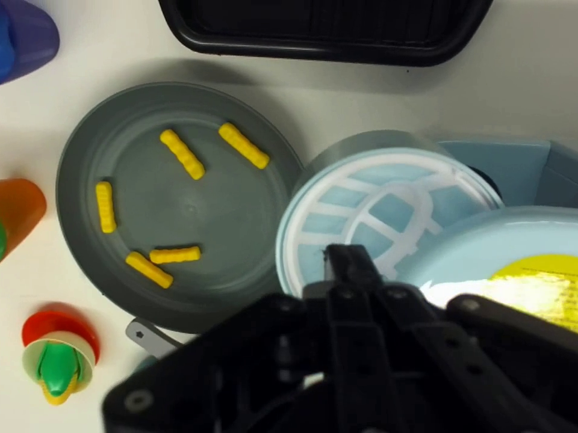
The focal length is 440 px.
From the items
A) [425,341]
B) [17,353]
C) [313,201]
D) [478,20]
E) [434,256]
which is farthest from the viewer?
[17,353]

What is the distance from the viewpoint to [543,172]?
352mm

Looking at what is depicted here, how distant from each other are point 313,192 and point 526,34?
25.0 centimetres

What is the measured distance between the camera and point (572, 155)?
0.318m

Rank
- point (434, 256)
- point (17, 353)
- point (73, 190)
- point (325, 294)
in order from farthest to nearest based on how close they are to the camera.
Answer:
1. point (17, 353)
2. point (73, 190)
3. point (434, 256)
4. point (325, 294)

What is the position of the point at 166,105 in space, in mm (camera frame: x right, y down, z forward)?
(-109, -99, 388)

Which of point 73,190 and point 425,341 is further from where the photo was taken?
point 73,190

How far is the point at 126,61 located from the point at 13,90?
123mm

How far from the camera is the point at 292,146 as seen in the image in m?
0.406

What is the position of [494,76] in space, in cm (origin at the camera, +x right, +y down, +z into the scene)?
(16.6, -11.4, 36.9)

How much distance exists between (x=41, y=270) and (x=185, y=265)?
0.177 m

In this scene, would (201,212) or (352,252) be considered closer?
(352,252)

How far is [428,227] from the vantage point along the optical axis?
228 millimetres

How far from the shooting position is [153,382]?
0.090m

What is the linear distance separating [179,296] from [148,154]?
15.2cm

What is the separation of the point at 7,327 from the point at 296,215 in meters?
0.478

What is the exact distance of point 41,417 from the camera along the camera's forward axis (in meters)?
0.582

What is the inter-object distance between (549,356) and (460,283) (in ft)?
0.349

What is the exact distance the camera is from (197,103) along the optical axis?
38.4 cm

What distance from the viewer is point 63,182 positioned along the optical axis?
415mm

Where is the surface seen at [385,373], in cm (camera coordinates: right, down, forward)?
(1.9, 3.1, 8.9)

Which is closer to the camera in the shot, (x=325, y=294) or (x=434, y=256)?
(x=325, y=294)

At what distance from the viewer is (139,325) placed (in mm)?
410
